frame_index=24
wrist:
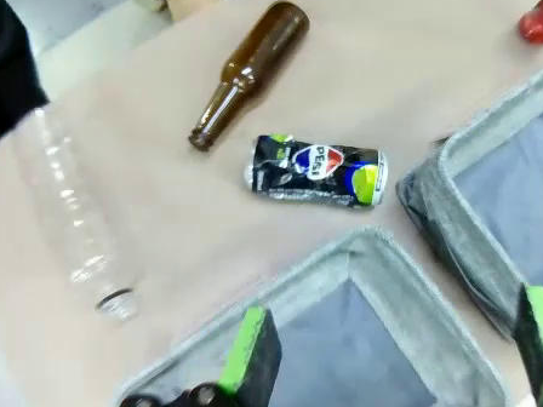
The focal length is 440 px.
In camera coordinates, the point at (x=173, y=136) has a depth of 479 mm.
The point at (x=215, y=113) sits 444 mm from the camera.
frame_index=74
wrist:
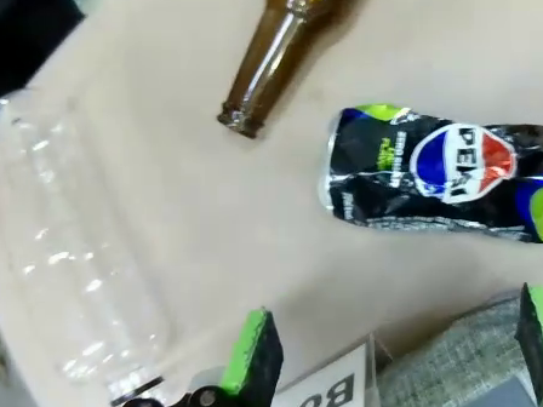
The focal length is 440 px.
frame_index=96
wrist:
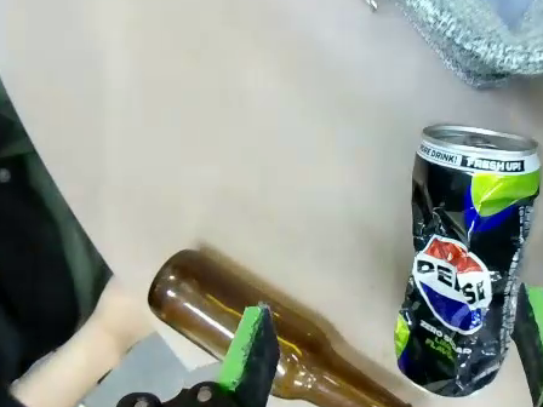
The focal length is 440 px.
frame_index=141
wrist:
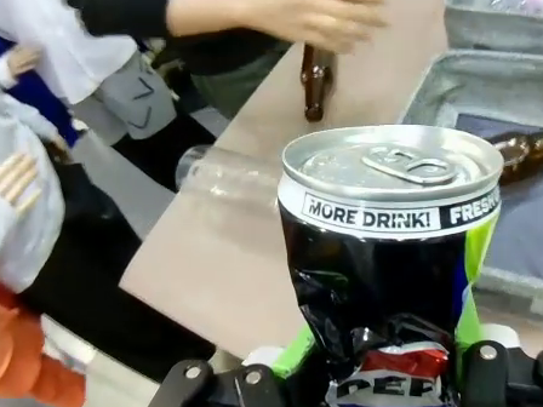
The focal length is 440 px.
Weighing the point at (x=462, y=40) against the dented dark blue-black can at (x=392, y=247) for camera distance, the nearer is the dented dark blue-black can at (x=392, y=247).
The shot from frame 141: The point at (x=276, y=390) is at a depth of 99 mm.
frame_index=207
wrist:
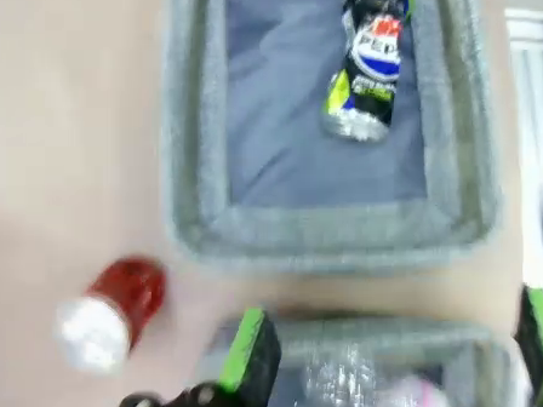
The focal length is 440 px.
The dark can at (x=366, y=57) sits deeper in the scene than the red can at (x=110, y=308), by 62 mm.
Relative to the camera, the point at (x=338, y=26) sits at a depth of 352 mm.
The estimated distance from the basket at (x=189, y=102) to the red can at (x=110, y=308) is 162 mm.
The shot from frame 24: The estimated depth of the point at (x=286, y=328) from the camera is 411 mm.
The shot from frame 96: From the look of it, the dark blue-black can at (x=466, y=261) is 175 mm from the camera.
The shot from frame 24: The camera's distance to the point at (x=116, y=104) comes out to 495 mm.
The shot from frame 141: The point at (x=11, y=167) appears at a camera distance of 582 mm.
